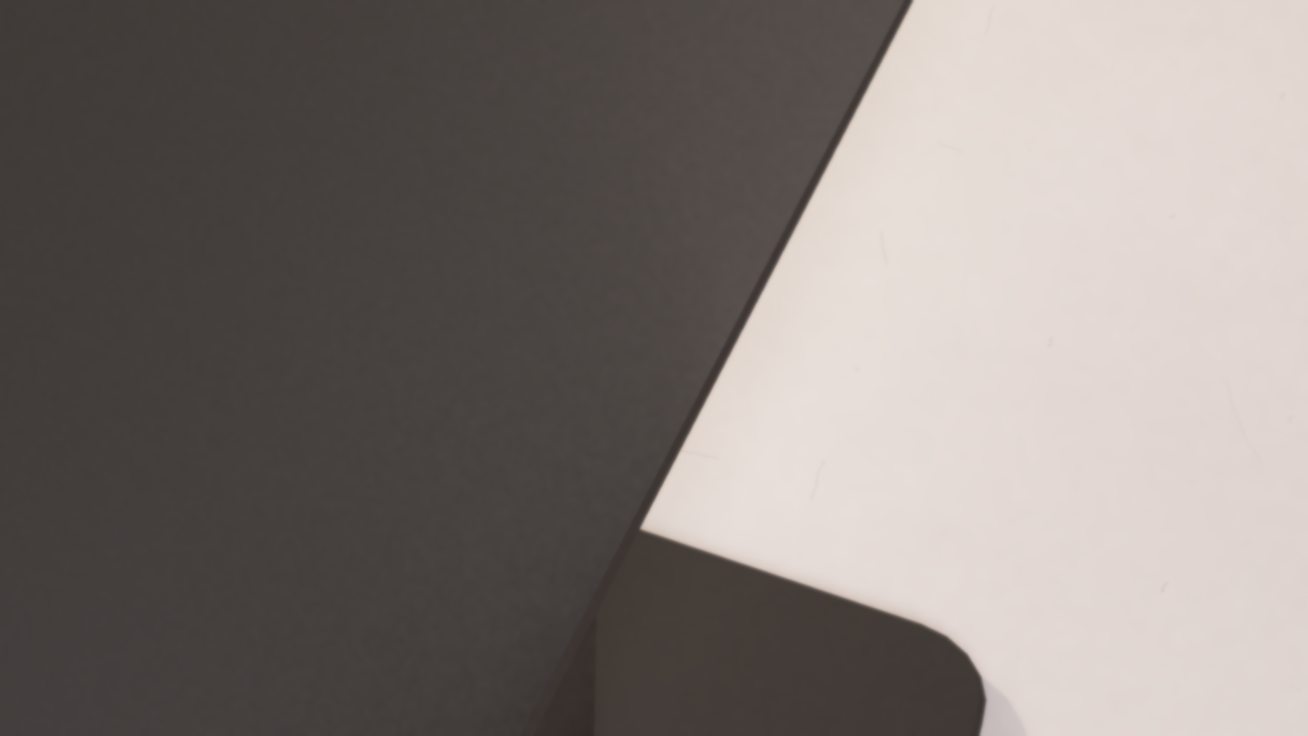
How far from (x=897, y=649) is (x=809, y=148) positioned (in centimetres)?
14.9

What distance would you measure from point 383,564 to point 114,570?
0.100m

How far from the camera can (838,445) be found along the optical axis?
736mm

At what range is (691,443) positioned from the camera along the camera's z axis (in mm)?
735

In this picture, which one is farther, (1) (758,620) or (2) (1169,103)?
(2) (1169,103)

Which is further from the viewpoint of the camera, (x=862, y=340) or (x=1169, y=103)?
(x=1169, y=103)

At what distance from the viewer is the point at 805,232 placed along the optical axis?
2.611ft

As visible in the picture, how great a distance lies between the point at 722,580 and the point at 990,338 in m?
0.136

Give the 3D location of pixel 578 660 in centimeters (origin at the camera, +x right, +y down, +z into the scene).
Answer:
(-1.8, 7.1, 58.8)

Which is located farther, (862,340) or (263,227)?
(862,340)

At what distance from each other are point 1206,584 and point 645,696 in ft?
0.558

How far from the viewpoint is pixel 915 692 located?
0.665 meters

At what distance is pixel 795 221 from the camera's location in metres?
0.627

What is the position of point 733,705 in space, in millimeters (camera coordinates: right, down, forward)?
(22, 91, 660)

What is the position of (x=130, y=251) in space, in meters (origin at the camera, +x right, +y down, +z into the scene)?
(-0.058, -0.013, 0.271)

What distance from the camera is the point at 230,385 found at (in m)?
0.309

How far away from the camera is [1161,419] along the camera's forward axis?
746 millimetres

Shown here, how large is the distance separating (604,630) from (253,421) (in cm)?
36.3

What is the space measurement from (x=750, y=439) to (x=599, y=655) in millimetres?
98

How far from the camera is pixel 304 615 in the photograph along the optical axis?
0.362 meters

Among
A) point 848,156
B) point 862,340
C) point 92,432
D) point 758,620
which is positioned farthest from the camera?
point 848,156

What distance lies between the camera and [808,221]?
0.799m

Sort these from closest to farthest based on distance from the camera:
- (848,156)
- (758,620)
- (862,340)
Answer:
(758,620) < (862,340) < (848,156)
